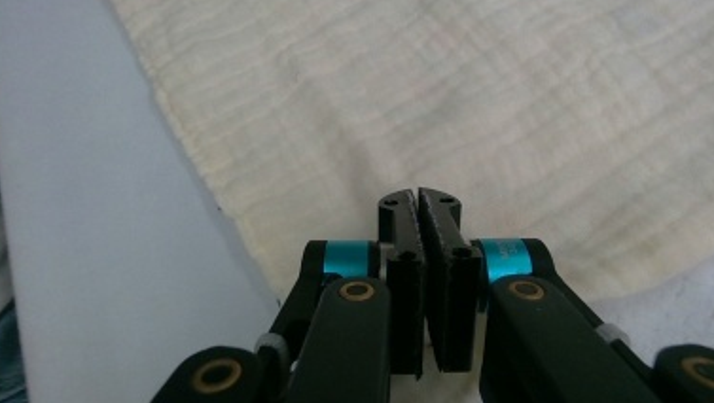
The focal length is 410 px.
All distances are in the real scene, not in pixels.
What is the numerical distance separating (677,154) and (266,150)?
4.78 inches

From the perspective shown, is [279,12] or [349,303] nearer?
[349,303]

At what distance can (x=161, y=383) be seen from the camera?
0.103 m

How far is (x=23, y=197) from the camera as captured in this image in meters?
0.135

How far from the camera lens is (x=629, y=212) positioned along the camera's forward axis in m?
0.108

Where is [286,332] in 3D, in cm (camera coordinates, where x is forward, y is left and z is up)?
(7.1, 1.2, -2.3)

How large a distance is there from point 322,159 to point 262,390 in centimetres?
8.1

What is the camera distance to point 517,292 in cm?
6.7

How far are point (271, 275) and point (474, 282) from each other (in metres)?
0.059

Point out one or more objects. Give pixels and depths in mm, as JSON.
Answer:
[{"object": "cloth", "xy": [540, 106], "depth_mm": 126}]

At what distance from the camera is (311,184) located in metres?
0.123

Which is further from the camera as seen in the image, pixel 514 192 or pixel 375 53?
pixel 375 53

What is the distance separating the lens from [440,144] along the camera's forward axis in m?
0.124

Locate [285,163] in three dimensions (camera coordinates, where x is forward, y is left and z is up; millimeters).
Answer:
(128, 22, 12)

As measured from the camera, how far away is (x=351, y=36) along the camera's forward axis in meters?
0.149

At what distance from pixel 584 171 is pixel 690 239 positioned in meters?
0.031

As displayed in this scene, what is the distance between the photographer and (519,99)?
12.8 cm

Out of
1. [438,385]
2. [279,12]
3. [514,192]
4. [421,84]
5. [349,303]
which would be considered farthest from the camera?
[279,12]
